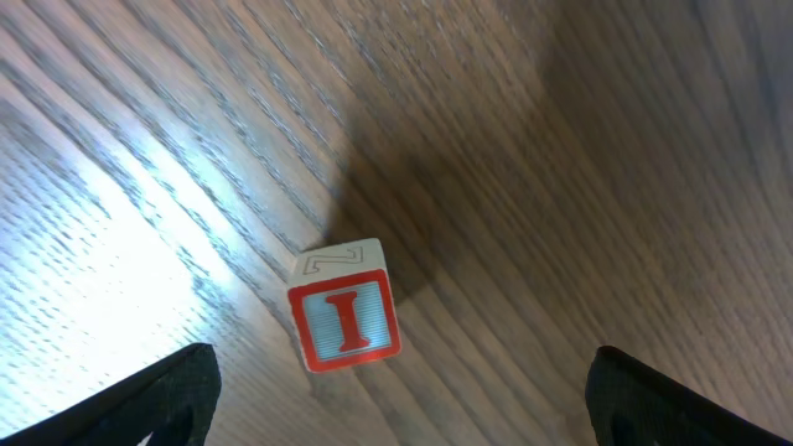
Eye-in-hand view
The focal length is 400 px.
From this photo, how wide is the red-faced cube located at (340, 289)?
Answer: 1.2 inches
